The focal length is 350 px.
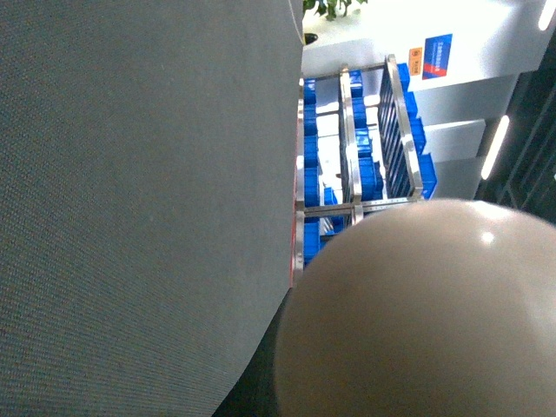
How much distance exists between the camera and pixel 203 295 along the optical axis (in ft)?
1.27

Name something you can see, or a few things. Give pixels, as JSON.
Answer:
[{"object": "stainless steel shelf", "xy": [348, 120]}]

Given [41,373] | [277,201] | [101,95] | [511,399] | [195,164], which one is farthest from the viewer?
[277,201]

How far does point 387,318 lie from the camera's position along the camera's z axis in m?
0.07

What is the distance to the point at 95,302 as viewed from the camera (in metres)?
0.23

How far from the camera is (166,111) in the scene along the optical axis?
33.1 cm

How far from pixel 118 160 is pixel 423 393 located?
0.843 feet

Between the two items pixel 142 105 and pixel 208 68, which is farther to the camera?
pixel 208 68

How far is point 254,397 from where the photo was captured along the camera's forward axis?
86 millimetres

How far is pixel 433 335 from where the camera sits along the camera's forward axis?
66mm

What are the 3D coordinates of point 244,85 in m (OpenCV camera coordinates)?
(-0.073, -0.224, 0.596)

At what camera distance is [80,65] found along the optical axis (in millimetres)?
227

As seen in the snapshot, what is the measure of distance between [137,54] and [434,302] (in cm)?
31.1

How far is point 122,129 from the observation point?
265 millimetres

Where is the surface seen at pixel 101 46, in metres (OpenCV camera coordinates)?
(-0.133, -0.122, 0.247)

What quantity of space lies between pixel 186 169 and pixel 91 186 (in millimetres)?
139

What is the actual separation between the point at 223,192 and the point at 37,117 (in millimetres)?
278

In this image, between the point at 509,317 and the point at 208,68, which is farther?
the point at 208,68
